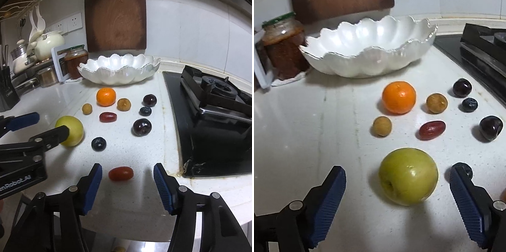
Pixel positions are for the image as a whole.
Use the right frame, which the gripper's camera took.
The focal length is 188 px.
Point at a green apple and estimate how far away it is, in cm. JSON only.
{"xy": [408, 177], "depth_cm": 13.3}
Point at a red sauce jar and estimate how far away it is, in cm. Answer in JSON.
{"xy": [285, 47], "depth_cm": 31.9}
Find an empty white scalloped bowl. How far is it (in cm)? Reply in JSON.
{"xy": [369, 35], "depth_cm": 46.2}
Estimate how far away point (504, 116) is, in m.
0.229
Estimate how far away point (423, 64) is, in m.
0.357
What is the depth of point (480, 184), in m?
0.160
